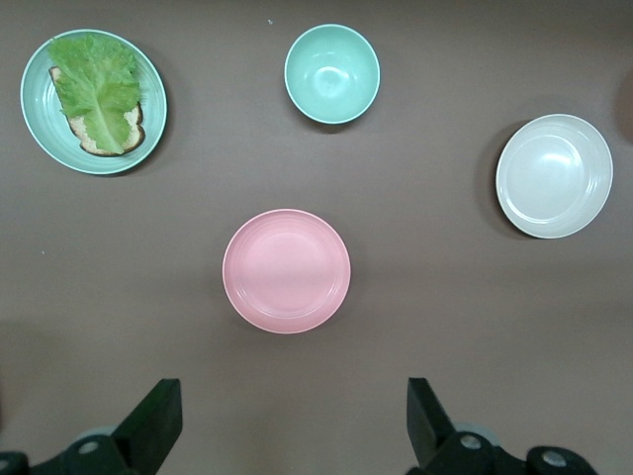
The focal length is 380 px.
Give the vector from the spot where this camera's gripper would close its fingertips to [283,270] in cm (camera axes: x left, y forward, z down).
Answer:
(4.8, 45.4, -1.6)

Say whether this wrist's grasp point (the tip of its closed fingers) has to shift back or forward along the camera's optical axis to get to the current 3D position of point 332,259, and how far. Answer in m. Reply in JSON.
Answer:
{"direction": "forward", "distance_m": 0.449}

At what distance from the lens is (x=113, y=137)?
54.3 cm

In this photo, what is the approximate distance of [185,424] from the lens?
0.644 m

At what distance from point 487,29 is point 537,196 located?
0.275 metres

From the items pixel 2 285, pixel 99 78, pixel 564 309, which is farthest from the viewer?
pixel 564 309

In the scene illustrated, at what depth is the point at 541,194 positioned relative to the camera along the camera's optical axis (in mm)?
621

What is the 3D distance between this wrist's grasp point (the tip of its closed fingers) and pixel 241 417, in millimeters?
554

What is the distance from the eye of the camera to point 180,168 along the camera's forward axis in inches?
23.19

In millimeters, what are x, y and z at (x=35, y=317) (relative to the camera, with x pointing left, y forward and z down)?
(452, 604, 120)

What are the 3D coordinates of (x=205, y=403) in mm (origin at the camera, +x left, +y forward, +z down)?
(193, 642, 272)

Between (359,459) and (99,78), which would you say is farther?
(359,459)

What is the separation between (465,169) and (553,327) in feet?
1.054

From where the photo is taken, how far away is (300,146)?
1.957 ft

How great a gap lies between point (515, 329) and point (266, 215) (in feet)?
1.540

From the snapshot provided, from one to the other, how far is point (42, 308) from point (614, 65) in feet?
3.256

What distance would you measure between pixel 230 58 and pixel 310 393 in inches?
21.71

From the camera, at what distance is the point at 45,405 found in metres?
0.624

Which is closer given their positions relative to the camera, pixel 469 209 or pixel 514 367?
pixel 469 209

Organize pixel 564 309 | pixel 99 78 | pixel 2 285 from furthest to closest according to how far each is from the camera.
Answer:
pixel 564 309 > pixel 2 285 > pixel 99 78

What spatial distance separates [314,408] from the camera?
656 mm

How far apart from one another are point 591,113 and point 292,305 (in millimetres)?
579

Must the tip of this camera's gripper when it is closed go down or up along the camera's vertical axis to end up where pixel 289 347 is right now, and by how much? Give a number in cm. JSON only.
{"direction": "down", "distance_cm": 11.5}

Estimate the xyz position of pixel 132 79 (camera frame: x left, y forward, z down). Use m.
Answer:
(0.269, 0.545, -0.232)

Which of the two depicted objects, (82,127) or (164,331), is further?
(164,331)

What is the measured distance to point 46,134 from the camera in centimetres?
55.8

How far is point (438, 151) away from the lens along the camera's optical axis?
61.1 cm
